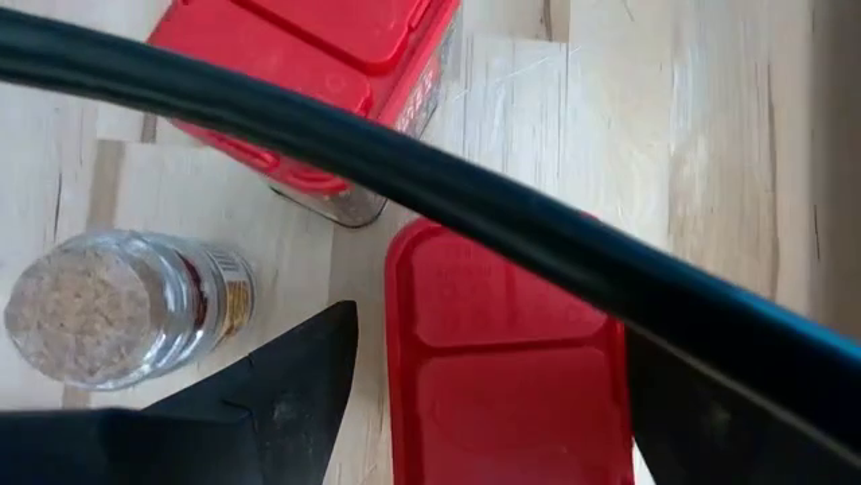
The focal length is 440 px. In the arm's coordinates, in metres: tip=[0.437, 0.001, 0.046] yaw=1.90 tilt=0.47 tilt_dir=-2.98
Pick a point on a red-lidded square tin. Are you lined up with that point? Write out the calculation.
Red-lidded square tin: pixel (357, 53)
Where the gripper would land: (480, 319)
Error right in the image ≈ -0.029 m
Error up in the image ≈ 0.052 m
Image right, in the arm's axes = (cos(yaw), sin(yaw)) = (cos(1.90), sin(1.90)) = (-0.323, 0.946)
Image up, in the arm's axes = (-sin(yaw), cos(yaw)) = (-0.946, -0.323)
Move = error right × image right + error up × image up = -0.029 × (-0.323, 0.946) + 0.052 × (-0.946, -0.323) = (-0.040, -0.044) m
New position = tip + move = (0.437, 0.001) + (-0.040, -0.044) = (0.397, -0.043) m
Length of the move = √((-0.040)² + (-0.044)²) = 0.059 m
Lined up (within 0.02 m)? 0.059 ≥ 0.02, so no
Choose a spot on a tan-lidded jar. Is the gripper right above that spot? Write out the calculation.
Tan-lidded jar: pixel (129, 301)
Where the gripper would land: (480, 319)
Error right in the image ≈ -0.082 m
Error up in the image ≈ 0.004 m
Image right, in the arm's axes = (cos(yaw), sin(yaw)) = (cos(1.90), sin(1.90)) = (-0.323, 0.946)
Image up, in the arm's axes = (-sin(yaw), cos(yaw)) = (-0.946, -0.323)
Move = error right × image right + error up × image up = -0.082 × (-0.323, 0.946) + 0.004 × (-0.946, -0.323) = (0.023, -0.079) m
New position = tip + move = (0.437, 0.001) + (0.023, -0.079) = (0.460, -0.078) m
Length of the move = √(0.023² + (-0.079)²) = 0.082 m
Lined up (within 0.02 m)? 0.082 ≥ 0.02, so no
